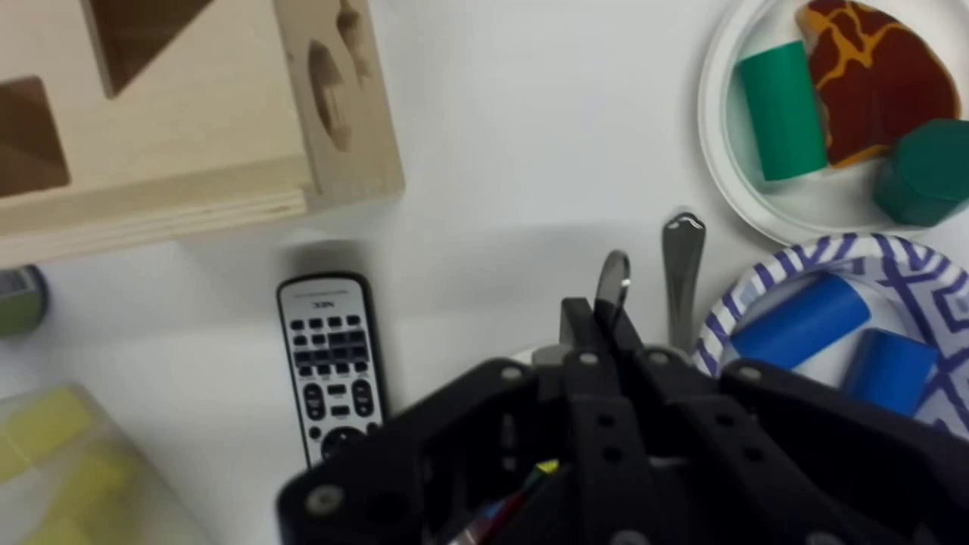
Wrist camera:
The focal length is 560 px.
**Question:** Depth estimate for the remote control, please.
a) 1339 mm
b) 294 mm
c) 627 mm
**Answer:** b)

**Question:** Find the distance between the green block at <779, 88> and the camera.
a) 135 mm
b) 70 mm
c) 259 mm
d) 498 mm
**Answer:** c)

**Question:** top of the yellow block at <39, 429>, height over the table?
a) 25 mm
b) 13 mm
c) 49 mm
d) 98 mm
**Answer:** c)

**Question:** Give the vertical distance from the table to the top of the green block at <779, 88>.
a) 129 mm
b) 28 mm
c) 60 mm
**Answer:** b)

